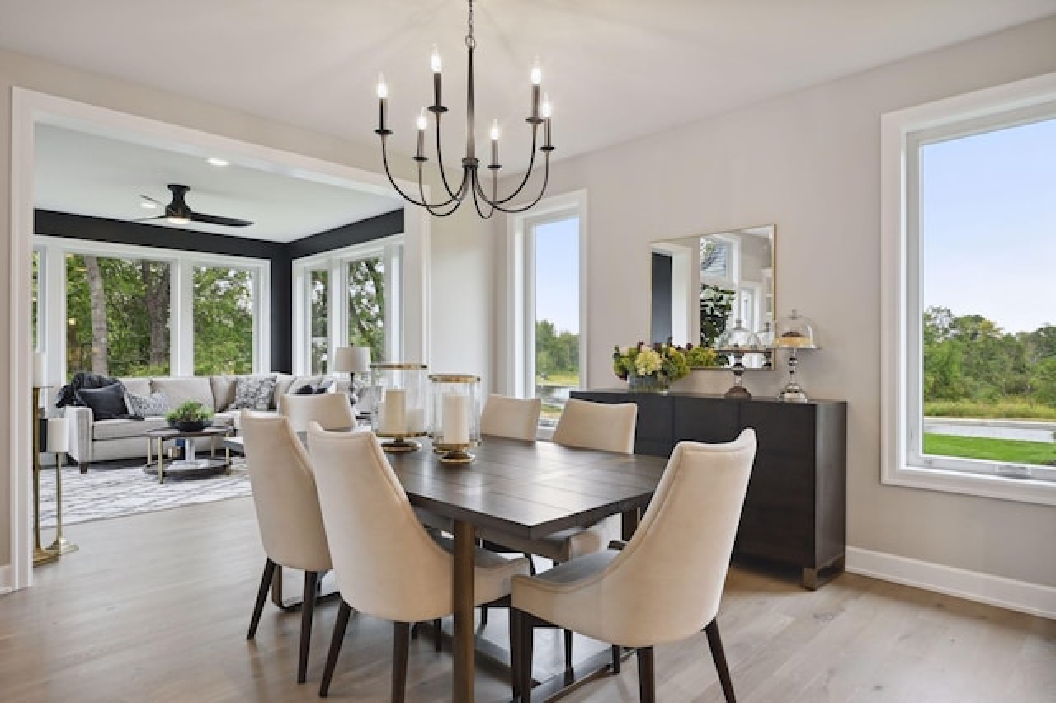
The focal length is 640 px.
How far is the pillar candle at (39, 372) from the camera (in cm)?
338.7
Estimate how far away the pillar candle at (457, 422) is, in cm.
239.5
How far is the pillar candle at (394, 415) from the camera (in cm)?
261.5
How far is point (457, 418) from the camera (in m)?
2.41
